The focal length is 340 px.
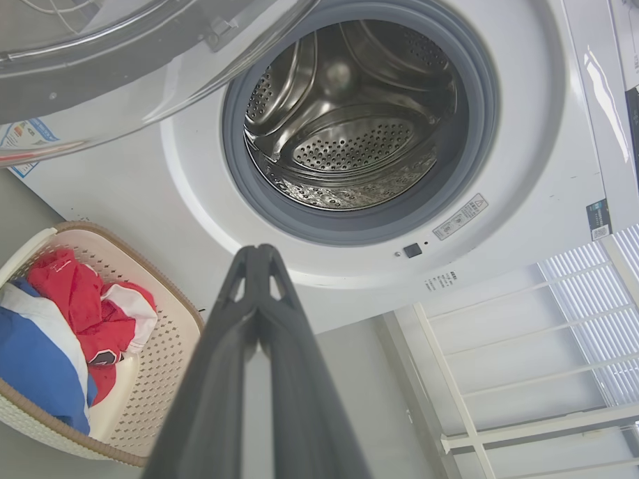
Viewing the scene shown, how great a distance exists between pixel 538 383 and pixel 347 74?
162.4 centimetres

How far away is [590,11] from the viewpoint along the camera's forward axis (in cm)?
36.3

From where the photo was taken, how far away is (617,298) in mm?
1470

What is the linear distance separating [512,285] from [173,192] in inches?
67.69

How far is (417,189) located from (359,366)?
43.64 inches

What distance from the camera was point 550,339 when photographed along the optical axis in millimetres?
1639

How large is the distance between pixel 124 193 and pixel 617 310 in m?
1.787

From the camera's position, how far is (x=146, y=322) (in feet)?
1.689

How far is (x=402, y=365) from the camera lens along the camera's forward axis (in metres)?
1.979

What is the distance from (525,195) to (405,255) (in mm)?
180

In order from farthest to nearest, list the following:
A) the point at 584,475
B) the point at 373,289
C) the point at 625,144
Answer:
1. the point at 584,475
2. the point at 373,289
3. the point at 625,144

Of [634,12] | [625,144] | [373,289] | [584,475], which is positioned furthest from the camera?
[584,475]

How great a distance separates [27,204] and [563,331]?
195.3 cm

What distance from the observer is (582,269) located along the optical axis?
1567mm

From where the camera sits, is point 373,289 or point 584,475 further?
point 584,475

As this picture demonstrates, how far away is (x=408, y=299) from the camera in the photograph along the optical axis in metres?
0.599

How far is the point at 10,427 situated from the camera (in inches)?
14.67

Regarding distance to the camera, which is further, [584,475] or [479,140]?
[584,475]

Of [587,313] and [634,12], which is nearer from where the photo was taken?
[634,12]

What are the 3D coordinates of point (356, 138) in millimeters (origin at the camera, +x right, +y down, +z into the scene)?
(87, -246, 840)

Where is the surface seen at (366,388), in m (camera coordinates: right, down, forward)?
(0.184, 0.606, 1.423)

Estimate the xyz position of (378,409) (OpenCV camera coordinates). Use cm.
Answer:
(23.5, 70.0, 144.7)

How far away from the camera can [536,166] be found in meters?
0.461
